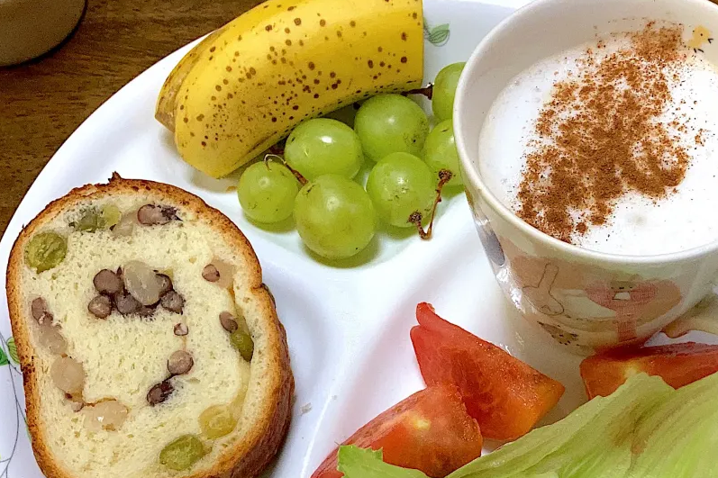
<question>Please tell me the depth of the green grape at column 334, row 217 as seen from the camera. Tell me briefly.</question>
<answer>Its depth is about 14.6 inches.</answer>
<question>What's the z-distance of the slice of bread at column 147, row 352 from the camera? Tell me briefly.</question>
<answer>Its depth is about 14.6 inches.</answer>
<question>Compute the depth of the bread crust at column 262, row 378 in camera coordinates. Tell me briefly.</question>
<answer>Roughly 14.2 inches from the viewpoint.</answer>
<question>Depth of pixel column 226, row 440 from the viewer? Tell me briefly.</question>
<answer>14.0 inches from the camera.</answer>
